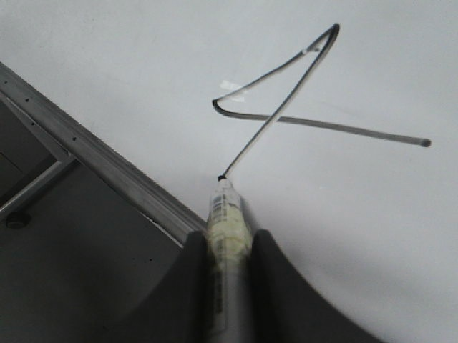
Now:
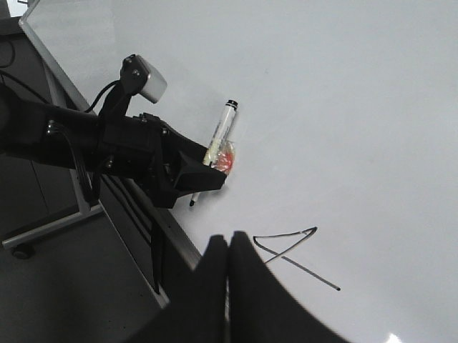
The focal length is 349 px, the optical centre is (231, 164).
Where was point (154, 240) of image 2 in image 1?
hidden
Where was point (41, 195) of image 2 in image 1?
[6, 156]
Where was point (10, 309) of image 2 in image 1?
[28, 278]
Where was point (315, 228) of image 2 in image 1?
[336, 27]
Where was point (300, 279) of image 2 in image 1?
[328, 149]
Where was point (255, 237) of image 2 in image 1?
[217, 101]
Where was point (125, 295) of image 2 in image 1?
[140, 228]
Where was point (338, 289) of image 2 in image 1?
[427, 144]
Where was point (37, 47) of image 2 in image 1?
out of view
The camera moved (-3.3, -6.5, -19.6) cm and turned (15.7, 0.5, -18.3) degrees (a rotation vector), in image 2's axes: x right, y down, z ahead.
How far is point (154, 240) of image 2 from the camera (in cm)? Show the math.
Same point in image 1: hidden, so can't triangulate
Depth by eye ≈ 64.9 cm
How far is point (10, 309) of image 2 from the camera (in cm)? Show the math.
Same point in image 1: (28, 278)
Lens distortion: small
With the camera's turn undone = (28, 278) rotated by (-15.7, -0.5, 18.3) degrees = (-44, 313)
Disparity in x = -44 - 10 = -54 px
Pixels from centre = -44 - 231 = -275 px
Depth = (focal length × move right - pixels from centre × move ahead) / disparity = (349 × (-3.3) - (-275) × (-19.6)) / (-54) = (-1151.7 - 5390) / (-54) = -6541.7 / (-54) = 121.1 cm
